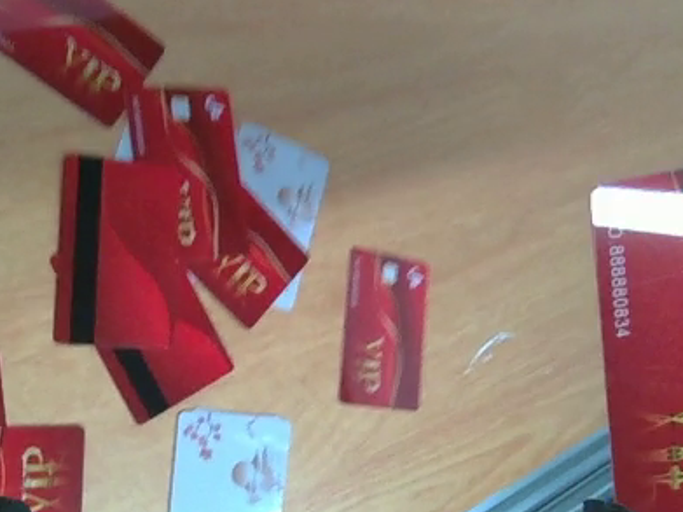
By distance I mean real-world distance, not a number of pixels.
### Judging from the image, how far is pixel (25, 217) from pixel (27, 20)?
about 9.0cm

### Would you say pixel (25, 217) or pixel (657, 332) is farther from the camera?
pixel (25, 217)

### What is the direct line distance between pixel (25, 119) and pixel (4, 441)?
about 13.9cm

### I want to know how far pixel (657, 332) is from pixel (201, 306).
about 22.5cm

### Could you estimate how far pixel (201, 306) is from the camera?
about 32.4cm

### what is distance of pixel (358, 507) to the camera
about 35.5cm

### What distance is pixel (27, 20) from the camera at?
about 30.2cm

